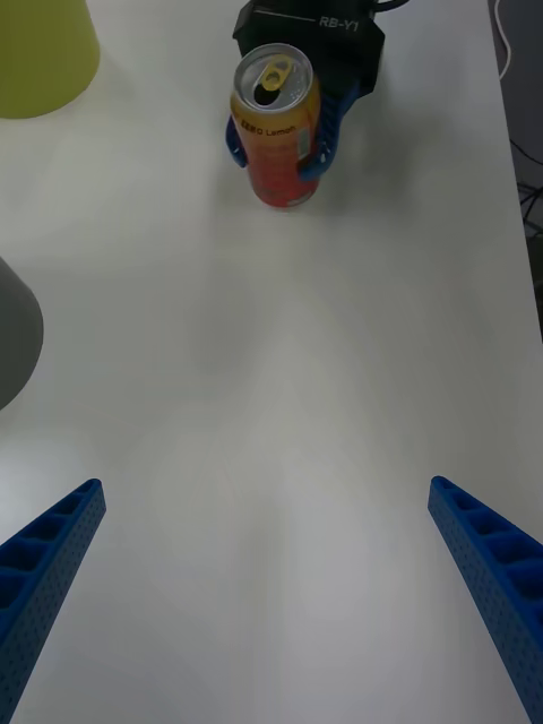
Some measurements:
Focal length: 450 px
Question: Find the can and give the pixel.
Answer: (x=276, y=126)

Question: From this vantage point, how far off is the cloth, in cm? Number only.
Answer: Not in the image.

